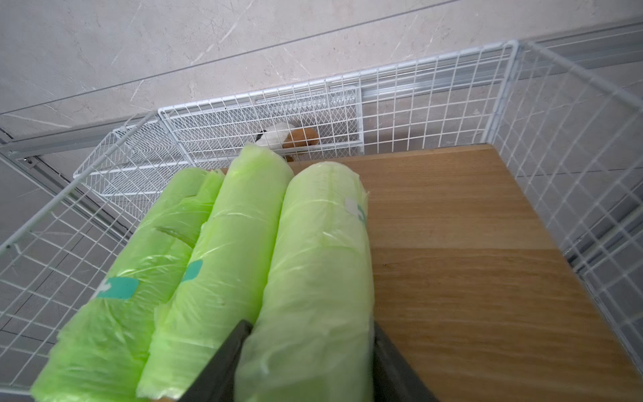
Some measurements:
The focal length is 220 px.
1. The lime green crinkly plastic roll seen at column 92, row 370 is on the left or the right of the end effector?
Left
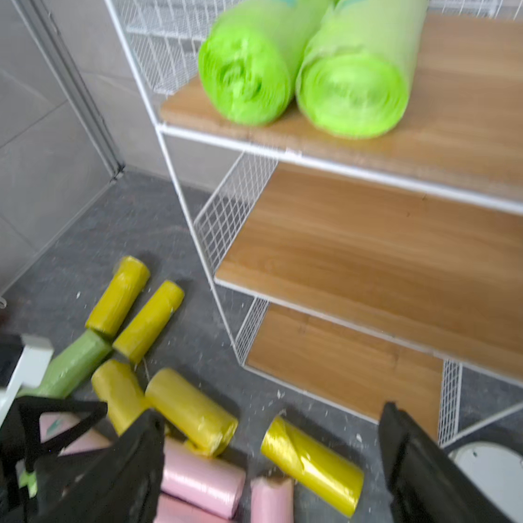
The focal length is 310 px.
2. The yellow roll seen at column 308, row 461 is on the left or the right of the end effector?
Right
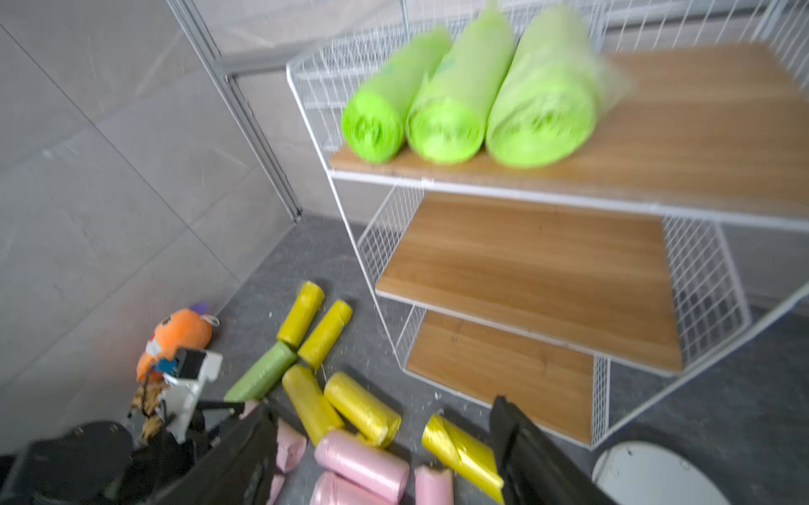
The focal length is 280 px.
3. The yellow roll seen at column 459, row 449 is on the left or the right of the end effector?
Right
